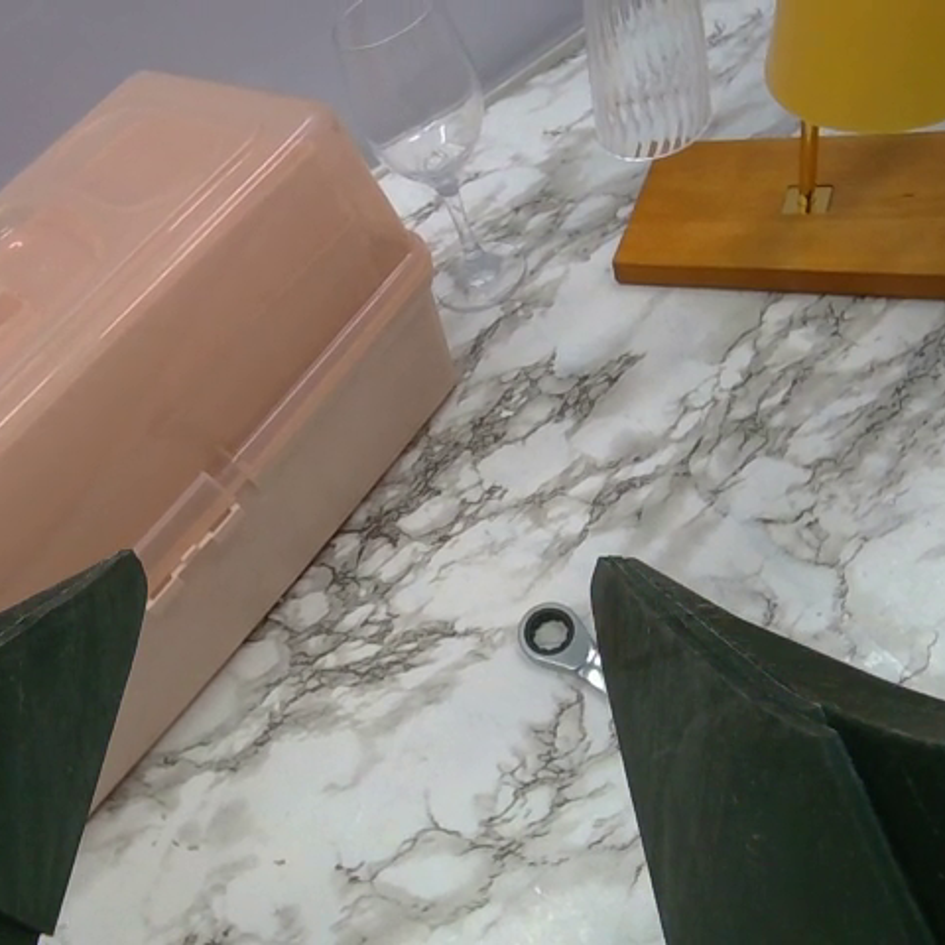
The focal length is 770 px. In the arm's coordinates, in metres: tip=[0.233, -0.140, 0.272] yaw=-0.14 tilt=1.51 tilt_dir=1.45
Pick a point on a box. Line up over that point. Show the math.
Box: at (174, 349)
Where the gripper would land: (590, 840)
Gap right in the picture ≈ -0.131 m
Gap up in the picture ≈ 0.183 m
Picture right, in the arm's axes = (cos(yaw), sin(yaw)) = (cos(-0.14), sin(-0.14)) = (0.990, -0.140)
Picture up, in the arm's axes = (-sin(yaw), cos(yaw)) = (0.140, 0.990)
Move = gap right × picture right + gap up × picture up = -0.131 × (0.990, -0.140) + 0.183 × (0.140, 0.990) = (-0.104, 0.200) m
New position = tip + move = (0.233, -0.140) + (-0.104, 0.200) = (0.129, 0.060) m
Distance to move = √((-0.104)² + 0.200²) = 0.225 m
Lined up before moving (within 0.02 m)? 0.225 ≥ 0.02, so no
